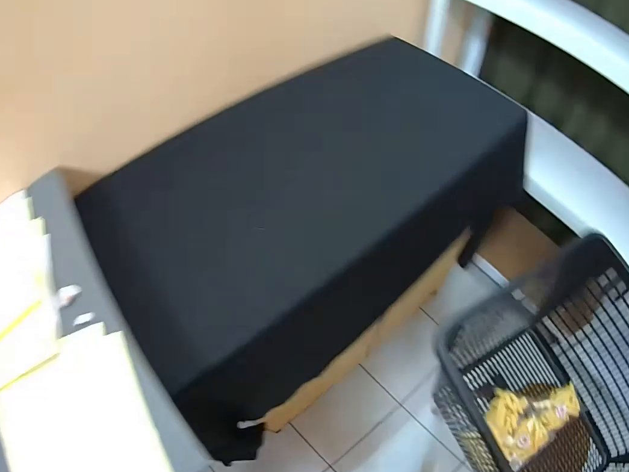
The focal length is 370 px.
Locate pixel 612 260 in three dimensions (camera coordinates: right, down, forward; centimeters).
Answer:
(57.2, 5.4, 54.4)

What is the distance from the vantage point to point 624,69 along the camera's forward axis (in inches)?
22.25

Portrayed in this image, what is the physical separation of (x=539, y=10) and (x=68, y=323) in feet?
3.778

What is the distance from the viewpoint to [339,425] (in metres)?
1.101

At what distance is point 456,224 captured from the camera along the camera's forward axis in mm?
723

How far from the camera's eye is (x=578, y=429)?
61.6cm

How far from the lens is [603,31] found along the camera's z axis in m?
0.641

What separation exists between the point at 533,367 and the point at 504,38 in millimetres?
977

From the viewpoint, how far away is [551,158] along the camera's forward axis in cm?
85.2

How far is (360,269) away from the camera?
0.572 m

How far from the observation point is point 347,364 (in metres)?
1.078

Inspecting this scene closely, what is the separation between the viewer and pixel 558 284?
67.6 centimetres

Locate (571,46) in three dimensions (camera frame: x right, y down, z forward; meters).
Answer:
(0.595, -0.436, 0.622)

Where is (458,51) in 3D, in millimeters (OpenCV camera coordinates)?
(503, -647, 1120)

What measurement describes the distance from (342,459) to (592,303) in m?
0.861
